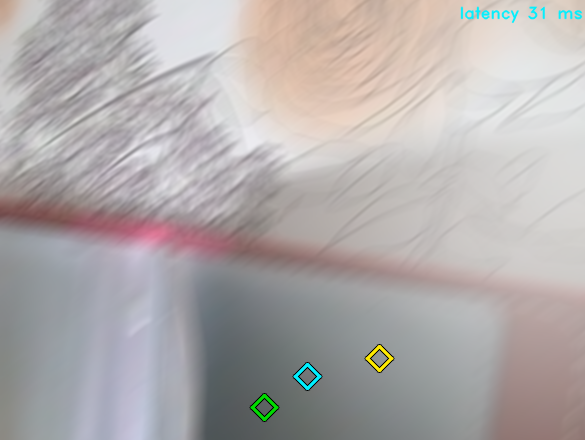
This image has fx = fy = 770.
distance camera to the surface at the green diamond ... 11 centimetres.
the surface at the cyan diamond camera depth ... 11 centimetres.
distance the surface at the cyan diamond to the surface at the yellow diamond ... 1 centimetre.
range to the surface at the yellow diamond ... 10 centimetres.
